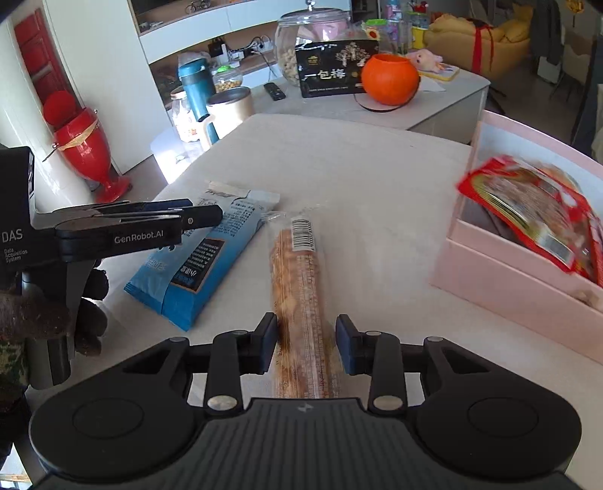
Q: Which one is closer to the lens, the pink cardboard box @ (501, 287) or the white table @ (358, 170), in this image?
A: pink cardboard box
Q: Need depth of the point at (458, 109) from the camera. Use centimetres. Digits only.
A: 70.4
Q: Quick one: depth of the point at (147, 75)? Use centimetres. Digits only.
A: 119.6
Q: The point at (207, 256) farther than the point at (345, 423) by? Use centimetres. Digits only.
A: 16.3
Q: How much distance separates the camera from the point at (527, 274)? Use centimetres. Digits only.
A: 13.2
